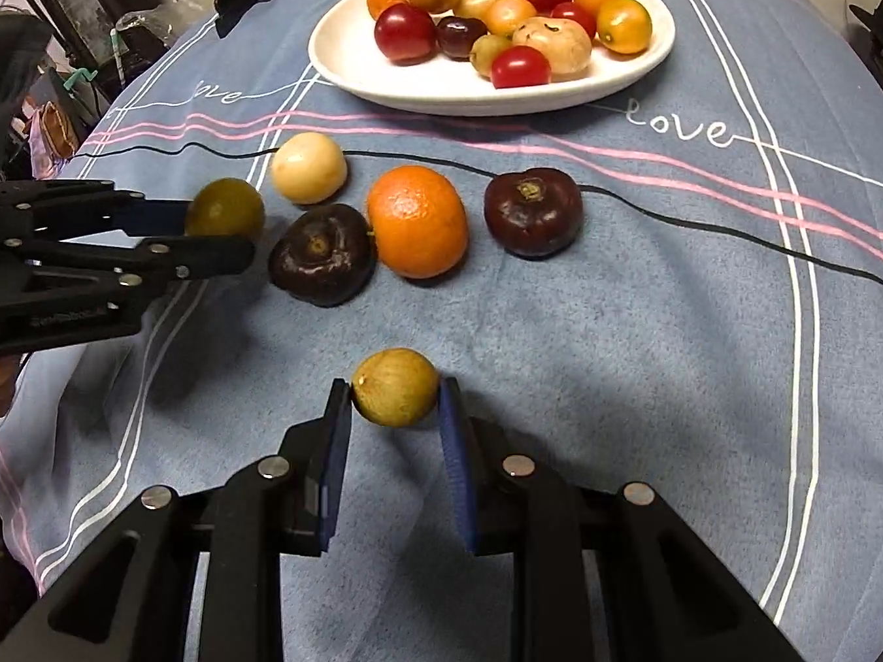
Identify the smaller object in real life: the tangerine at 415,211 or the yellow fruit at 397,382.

the yellow fruit

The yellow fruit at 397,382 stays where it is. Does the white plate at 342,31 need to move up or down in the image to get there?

down

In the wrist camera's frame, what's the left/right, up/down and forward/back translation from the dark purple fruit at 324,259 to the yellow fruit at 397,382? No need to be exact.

0.03 metres right, 0.04 metres down, 0.05 metres back

